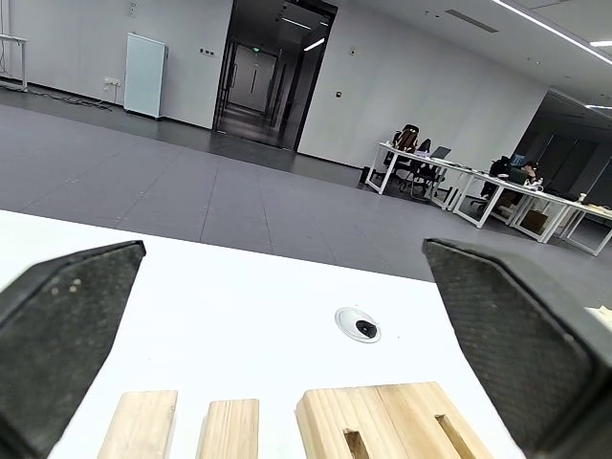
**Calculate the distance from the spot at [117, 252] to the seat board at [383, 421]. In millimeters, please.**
About 236 millimetres.

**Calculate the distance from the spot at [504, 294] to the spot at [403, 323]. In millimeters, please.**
About 375 millimetres.

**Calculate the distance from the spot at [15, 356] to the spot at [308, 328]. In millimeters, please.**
About 312 millimetres.

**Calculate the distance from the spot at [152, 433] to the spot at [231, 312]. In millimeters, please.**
About 148 millimetres.

